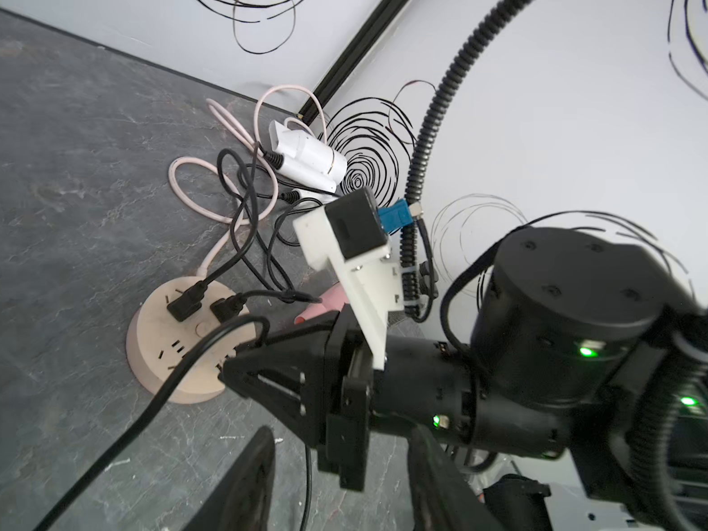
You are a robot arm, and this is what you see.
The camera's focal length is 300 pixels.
If a sonar at the camera pinged, whose echo would come back last, the plug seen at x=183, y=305 or the blue connector?
(1) the plug
(2) the blue connector
(1) the plug
If depth keying removed only the more distant of the blue connector and the plug, would the plug disappear from the picture?
(1) no
(2) yes
(2) yes
In this photo, which way should my eyes move to go from the plug to the blue connector, right or left?
(1) left
(2) right
(2) right
To reach the plug from the image centre, should the gripper move towards or away from the image's left edge?
(1) towards
(2) away from
(1) towards
Treating the picture as a map oriented with south at the top, which is further south: the plug or the blue connector?
(1) the plug
(2) the blue connector
(2) the blue connector
